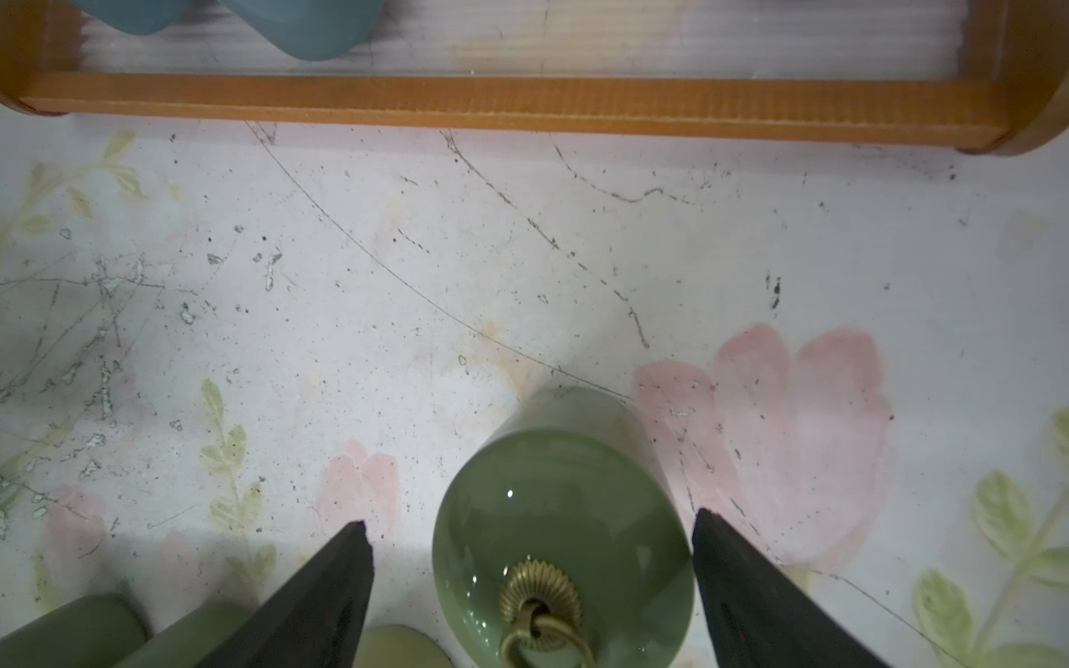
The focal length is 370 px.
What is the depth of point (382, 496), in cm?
20.4
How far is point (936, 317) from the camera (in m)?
0.151
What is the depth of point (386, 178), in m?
0.199
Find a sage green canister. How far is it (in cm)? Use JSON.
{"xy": [562, 550], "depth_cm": 8.8}
